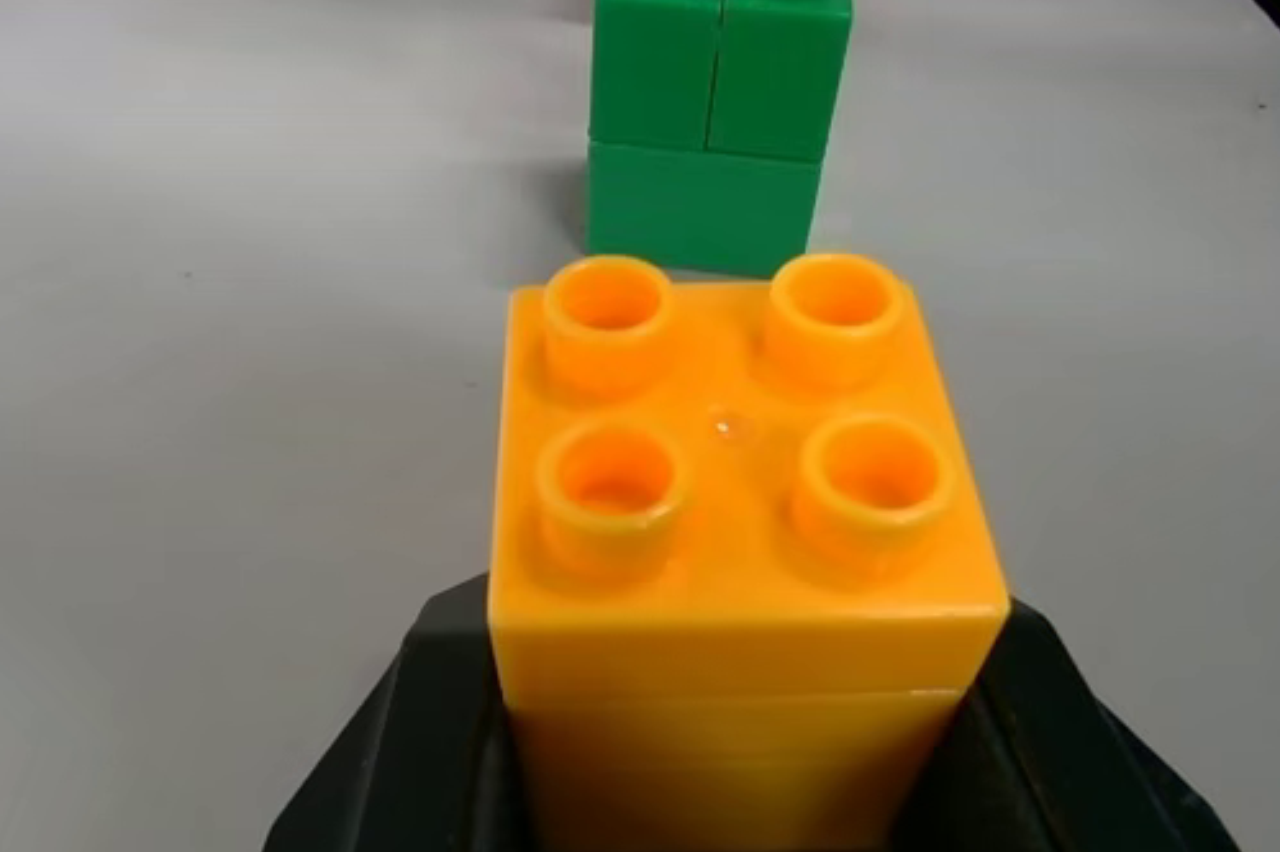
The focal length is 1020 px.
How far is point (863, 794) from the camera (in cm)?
8.2
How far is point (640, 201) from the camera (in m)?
0.137
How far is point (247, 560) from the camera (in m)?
0.104
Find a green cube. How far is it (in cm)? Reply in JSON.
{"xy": [724, 78], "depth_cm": 12.3}
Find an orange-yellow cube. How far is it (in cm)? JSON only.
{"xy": [745, 545], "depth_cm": 6.6}
